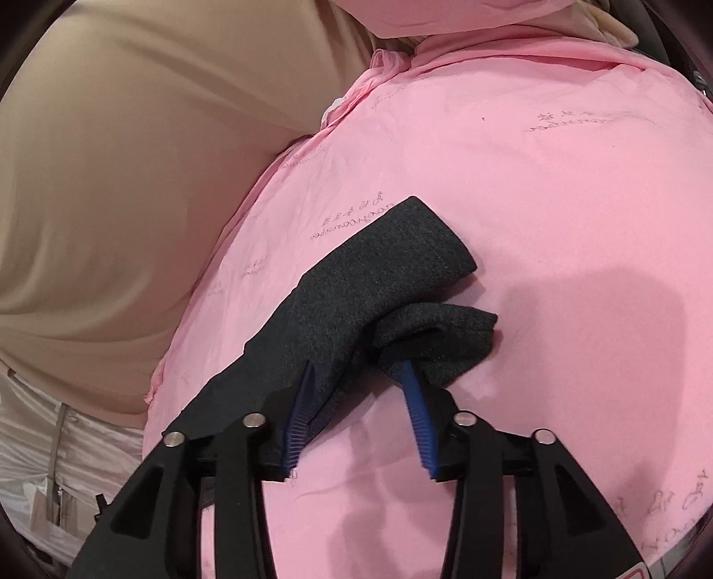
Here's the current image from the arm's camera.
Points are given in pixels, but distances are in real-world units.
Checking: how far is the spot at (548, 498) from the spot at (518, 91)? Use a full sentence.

The distance separating the spot at (548, 498) and the spot at (518, 91) is roughly 26.7 cm.

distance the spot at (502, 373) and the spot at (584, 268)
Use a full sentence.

A string stretched from the spot at (502, 373) to the spot at (584, 268) would measure 5.8 cm.

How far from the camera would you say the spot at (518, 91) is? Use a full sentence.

The camera is separated from the spot at (518, 91) by 15.5 cm.

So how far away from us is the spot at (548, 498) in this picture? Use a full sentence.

Along the camera's viewing axis, the spot at (548, 498) is 4.4 cm out.

